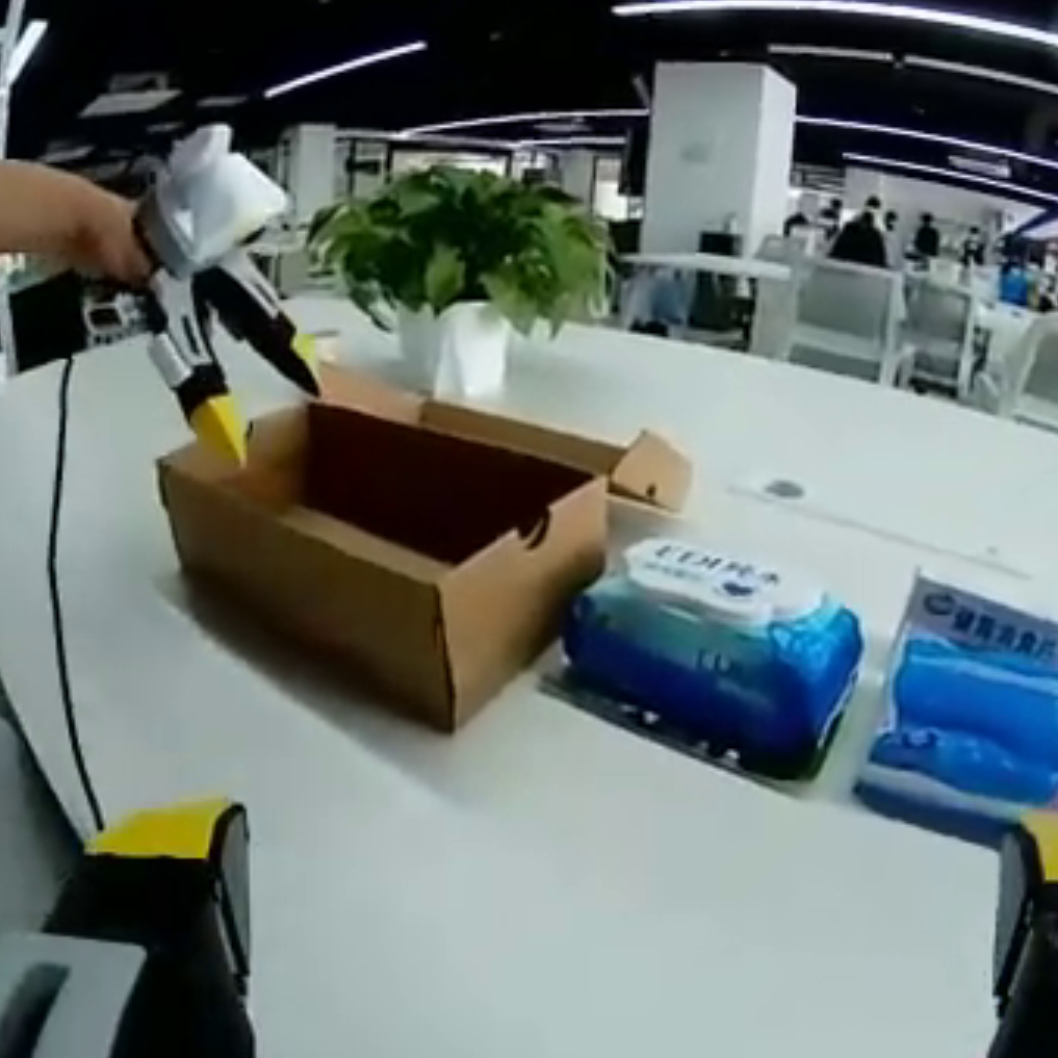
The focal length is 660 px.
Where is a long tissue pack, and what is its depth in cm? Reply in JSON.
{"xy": [731, 653], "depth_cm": 31.1}
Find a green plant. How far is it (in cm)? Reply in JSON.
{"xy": [447, 238], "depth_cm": 70.9}
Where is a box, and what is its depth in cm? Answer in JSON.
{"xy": [404, 535], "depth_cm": 48.7}
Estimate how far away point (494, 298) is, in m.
0.701
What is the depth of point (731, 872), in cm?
25.1
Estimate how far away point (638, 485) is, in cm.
44.2
